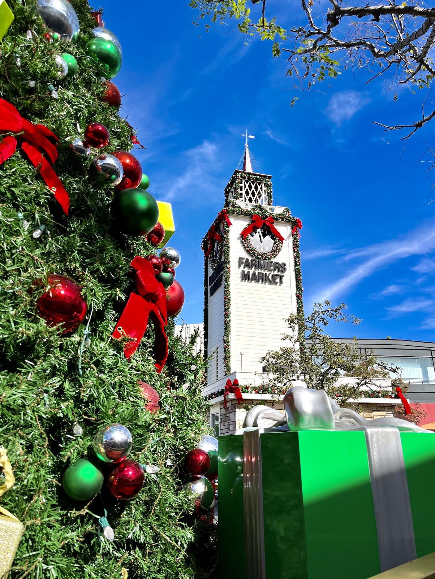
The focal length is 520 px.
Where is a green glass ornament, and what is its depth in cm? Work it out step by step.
Position in the image: (134, 211)
Edges: (115, 194), (153, 229)
Size in the image = √((153 - 115)² + (229 - 194)²) = 52 px
Physical size ≈ 15.4 cm
Distance = focal length × physical size / size in the image = 520 × 15.4 / 52 = 154.0 cm
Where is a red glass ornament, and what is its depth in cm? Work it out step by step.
Position in the image: (62, 303)
Edges: (53, 275), (70, 331)
Size in the image = √((70 - 53)² + (331 - 275)²) = 59 px
Physical size ≈ 14.8 cm
Distance = focal length × physical size / size in the image = 520 × 14.8 / 59 = 130.4 cm
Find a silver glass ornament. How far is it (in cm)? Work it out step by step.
Position in the image: (112, 443)
Edges: (100, 460), (124, 426)
Size in the image = √((124 - 100)² + (460 - 426)²) = 42 px
Physical size ≈ 9.9 cm
Distance = focal length × physical size / size in the image = 520 × 9.9 / 42 = 122.6 cm
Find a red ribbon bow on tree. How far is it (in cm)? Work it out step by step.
Position in the image: (144, 311)
Edges: (142, 257), (158, 371)
Size in the image = √((158 - 142)² + (371 - 257)²) = 115 px
Physical size ≈ 35.3 cm
Distance = focal length × physical size / size in the image = 520 × 35.3 / 115 = 159.6 cm
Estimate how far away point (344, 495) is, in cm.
140.6
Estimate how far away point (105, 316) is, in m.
1.510
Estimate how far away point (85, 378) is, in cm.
132.2
